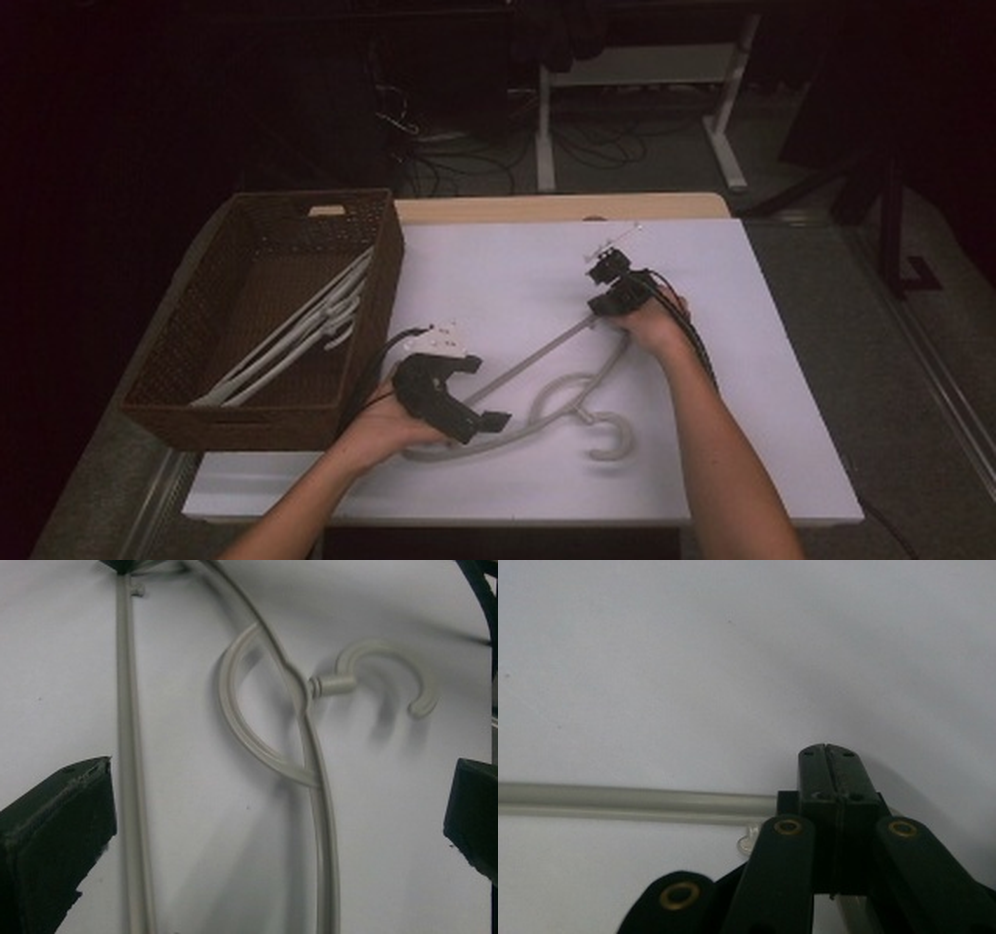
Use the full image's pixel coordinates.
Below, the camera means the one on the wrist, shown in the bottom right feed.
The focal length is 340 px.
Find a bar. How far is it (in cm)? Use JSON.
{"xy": [617, 799], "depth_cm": 11.7}
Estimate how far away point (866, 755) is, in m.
0.123
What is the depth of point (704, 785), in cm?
11.9
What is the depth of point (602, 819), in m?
0.115
